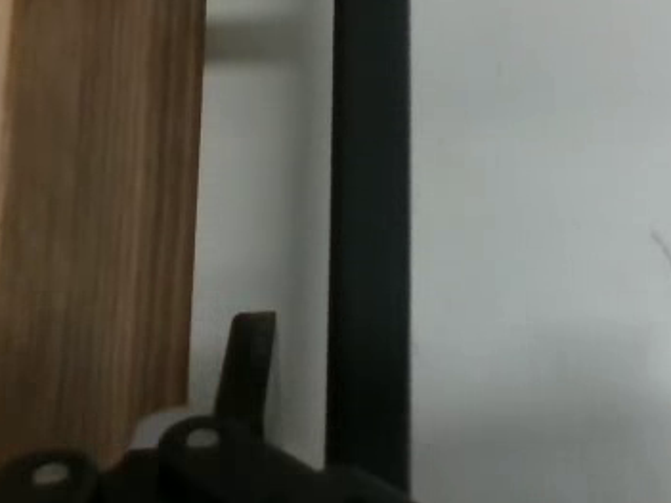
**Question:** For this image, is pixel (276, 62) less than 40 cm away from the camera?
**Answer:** Yes.

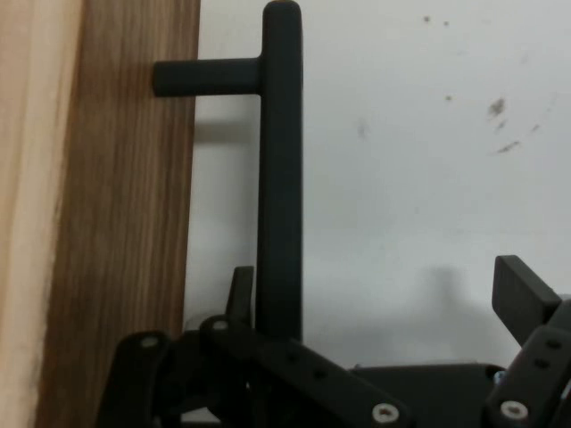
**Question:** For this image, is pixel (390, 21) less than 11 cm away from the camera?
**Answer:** No.

